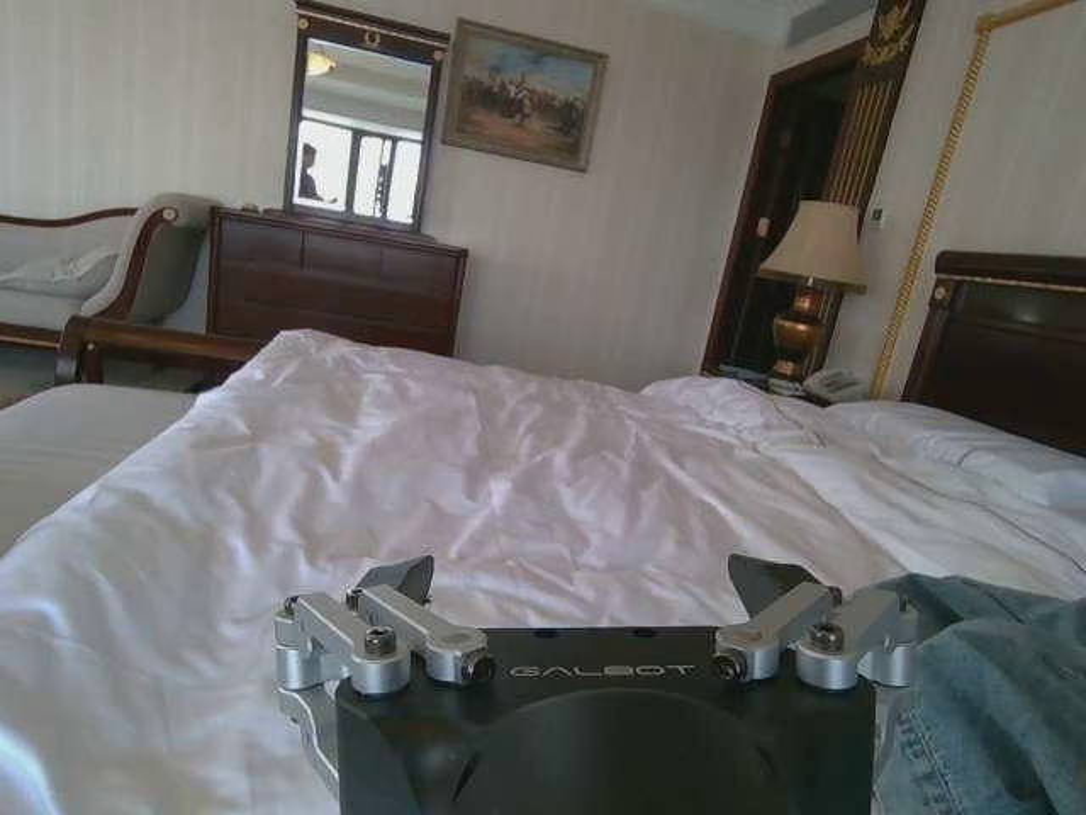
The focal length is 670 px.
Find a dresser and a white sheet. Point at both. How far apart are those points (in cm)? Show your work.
Dresser: pixel (375, 287), depth: about 308.0 cm
White sheet: pixel (567, 501), depth: about 93.4 cm
Difference in the image plane: about 108.5 cm
Depth difference = 308.0 - 93.4 = 214.6 cm
Distance = sqrt(difference in the image plane^2 + depth difference^2) = sqrt(108.5^2 + 214.6^2) = 240.5 cm
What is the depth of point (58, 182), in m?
3.085
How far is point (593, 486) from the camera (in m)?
0.991
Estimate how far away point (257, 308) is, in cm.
300.9
